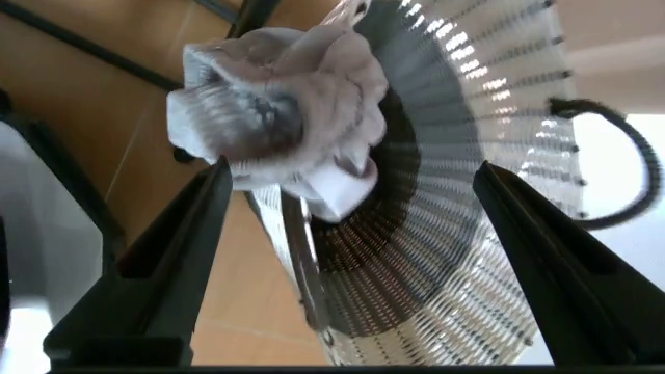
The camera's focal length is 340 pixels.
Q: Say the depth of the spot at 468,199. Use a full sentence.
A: The camera is separated from the spot at 468,199 by 52.5 cm.
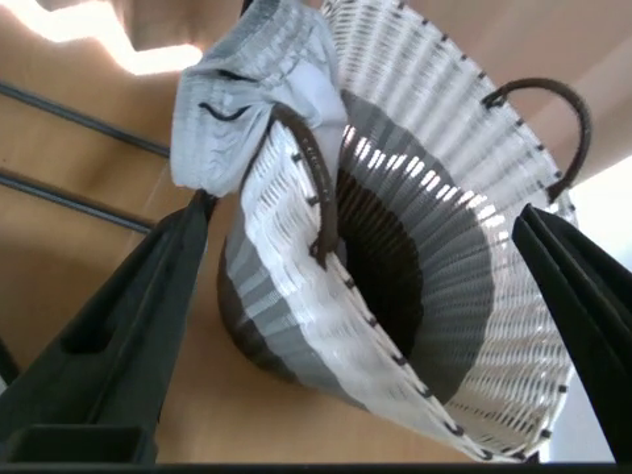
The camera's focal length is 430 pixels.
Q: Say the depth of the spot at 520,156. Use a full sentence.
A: The camera is separated from the spot at 520,156 by 50.4 cm.
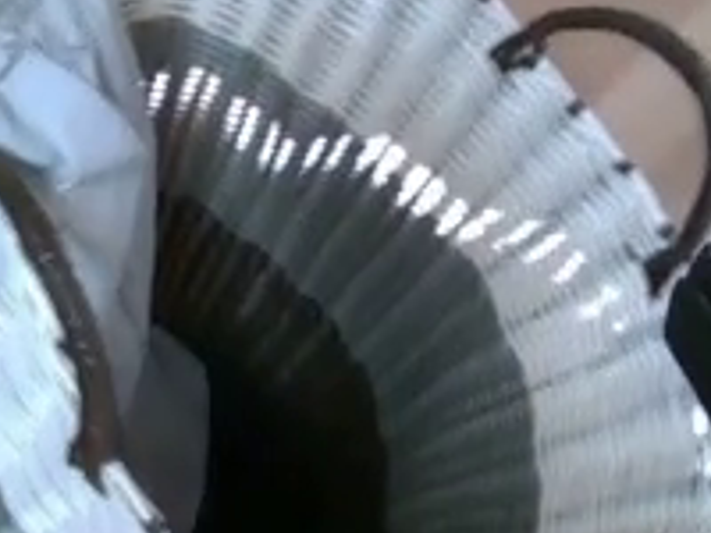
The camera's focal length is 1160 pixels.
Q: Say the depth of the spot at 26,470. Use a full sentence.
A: The camera is separated from the spot at 26,470 by 48.1 cm.
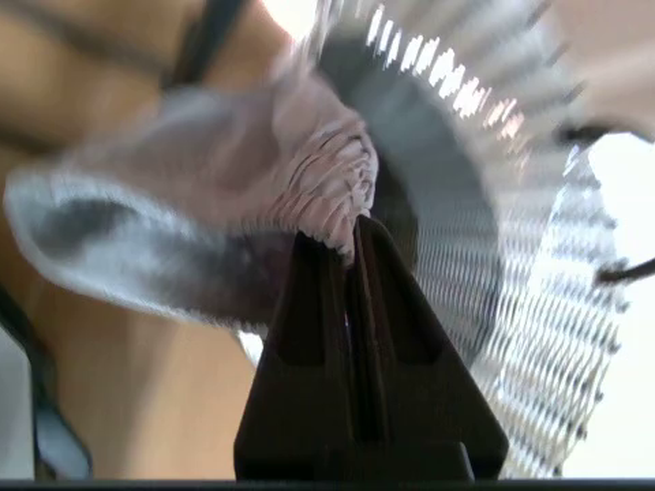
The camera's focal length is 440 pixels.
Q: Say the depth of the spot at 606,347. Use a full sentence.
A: The camera is separated from the spot at 606,347 by 42.3 cm.
